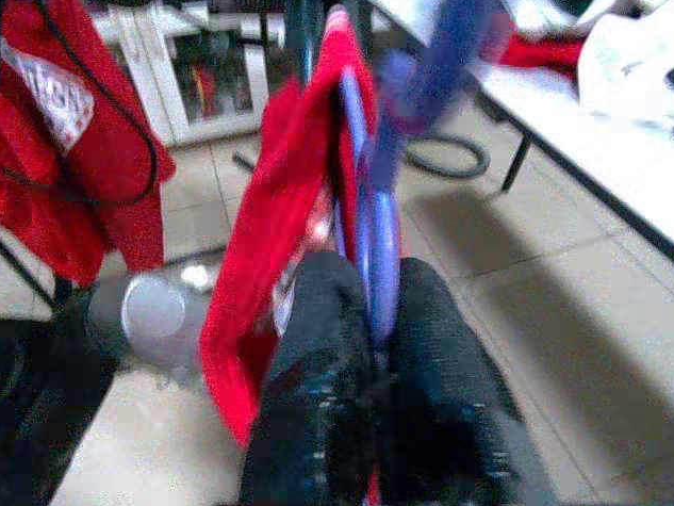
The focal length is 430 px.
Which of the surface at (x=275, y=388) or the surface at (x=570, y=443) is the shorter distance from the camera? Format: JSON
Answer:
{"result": "surface at (x=275, y=388)"}
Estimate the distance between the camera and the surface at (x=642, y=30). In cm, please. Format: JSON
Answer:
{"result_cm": 41.8}
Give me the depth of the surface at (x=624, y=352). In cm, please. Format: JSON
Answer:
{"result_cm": 104.5}
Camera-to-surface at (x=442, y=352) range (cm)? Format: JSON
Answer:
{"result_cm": 6.4}
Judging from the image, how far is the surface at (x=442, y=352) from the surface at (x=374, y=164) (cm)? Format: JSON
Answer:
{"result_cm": 3.2}
